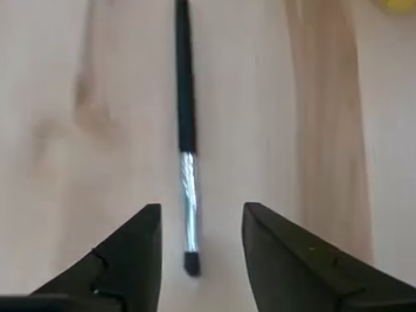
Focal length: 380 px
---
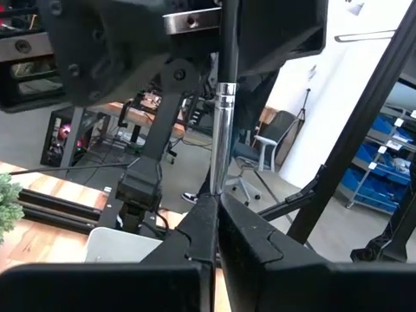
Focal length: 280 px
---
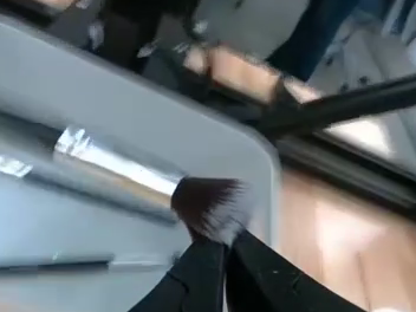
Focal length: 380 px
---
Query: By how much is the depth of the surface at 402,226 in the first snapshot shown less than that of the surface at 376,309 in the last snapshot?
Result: 0.152 metres.
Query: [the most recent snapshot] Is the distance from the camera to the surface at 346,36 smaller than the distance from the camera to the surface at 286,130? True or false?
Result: False.
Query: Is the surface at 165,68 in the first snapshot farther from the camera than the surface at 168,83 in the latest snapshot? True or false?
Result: False.
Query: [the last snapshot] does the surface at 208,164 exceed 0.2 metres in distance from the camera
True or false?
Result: True.
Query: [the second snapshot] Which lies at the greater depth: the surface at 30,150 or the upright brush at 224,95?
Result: The surface at 30,150.
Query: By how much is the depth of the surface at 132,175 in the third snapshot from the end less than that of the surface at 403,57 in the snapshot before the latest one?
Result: 0.349 metres.
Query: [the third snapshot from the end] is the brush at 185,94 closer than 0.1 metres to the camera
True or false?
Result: False.
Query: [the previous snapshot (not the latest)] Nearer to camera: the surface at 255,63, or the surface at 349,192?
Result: The surface at 255,63.
